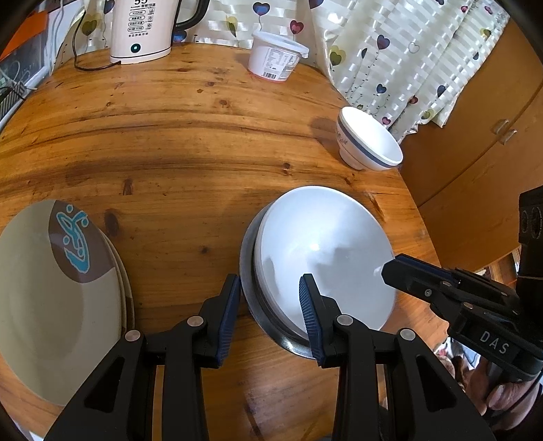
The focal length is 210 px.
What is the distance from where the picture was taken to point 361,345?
0.060 metres

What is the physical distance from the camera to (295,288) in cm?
15.1

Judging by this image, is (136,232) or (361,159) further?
(361,159)

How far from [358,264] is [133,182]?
0.215 metres

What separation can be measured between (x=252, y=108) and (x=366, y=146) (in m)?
0.172

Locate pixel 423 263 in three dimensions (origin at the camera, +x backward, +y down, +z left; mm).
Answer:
(-132, 32, -118)

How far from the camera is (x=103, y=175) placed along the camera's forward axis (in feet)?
0.520

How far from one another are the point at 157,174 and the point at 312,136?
8.81 inches

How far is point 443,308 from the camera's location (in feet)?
0.279

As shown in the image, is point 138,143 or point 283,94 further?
point 283,94

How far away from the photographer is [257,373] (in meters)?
0.130

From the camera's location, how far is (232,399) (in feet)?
0.373

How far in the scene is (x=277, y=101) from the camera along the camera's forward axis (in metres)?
0.322

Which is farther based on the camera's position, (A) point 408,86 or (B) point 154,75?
(A) point 408,86

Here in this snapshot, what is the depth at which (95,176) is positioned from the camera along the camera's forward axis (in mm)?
155

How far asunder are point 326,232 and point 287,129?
0.184 meters

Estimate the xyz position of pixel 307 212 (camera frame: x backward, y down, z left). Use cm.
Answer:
(-16.1, -0.6, -2.7)

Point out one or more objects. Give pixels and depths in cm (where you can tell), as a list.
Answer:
- metal bowl [249, 281]: 11.5 cm
- round wooden table [166, 150]: 19.8 cm
- wooden cabinet [478, 150]
